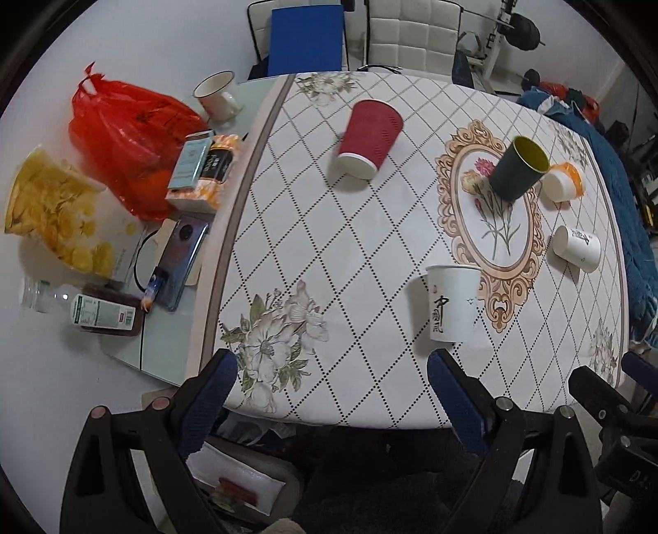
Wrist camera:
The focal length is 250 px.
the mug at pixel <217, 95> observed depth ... 371 mm.
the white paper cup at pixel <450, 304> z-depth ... 271 mm.
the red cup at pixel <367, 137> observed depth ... 321 mm.
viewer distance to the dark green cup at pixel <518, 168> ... 268 mm.
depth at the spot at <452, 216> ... 354 mm.
